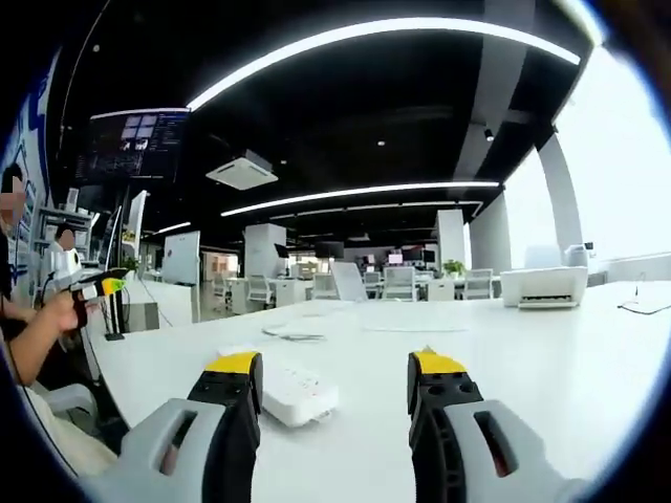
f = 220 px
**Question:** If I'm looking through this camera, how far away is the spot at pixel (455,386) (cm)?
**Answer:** Estimated at 6.9 cm.

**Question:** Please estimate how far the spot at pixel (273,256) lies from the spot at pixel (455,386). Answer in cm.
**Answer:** My estimate is 553.7 cm.

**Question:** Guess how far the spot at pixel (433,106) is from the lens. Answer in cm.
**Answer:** The depth is 201.6 cm.

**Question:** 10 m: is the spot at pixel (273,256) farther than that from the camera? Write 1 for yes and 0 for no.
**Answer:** 0

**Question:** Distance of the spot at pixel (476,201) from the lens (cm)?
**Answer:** I'd estimate 466.2 cm.

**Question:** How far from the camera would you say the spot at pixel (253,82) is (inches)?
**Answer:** Its depth is about 65.4 in.

